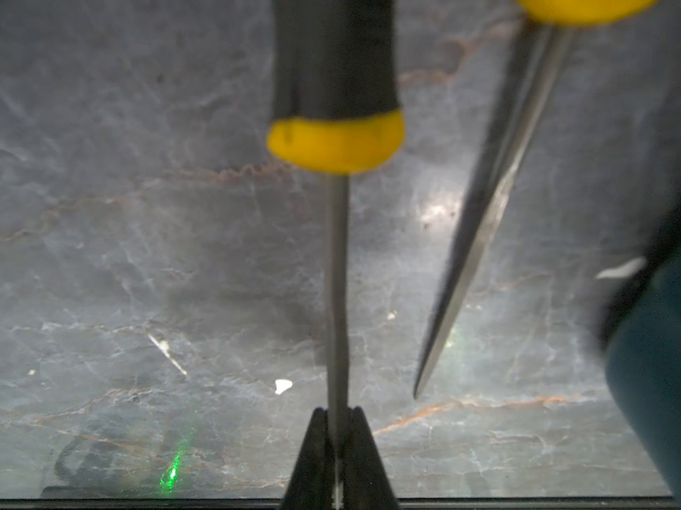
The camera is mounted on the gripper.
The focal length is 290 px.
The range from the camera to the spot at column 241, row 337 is 97 millimeters.
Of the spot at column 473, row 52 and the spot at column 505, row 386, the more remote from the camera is the spot at column 505, row 386.
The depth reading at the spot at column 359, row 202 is 68 millimeters.
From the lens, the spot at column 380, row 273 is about 81 millimeters away.
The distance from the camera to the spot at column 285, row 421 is 132 millimeters.
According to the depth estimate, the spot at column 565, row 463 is 159 millimeters from the camera.
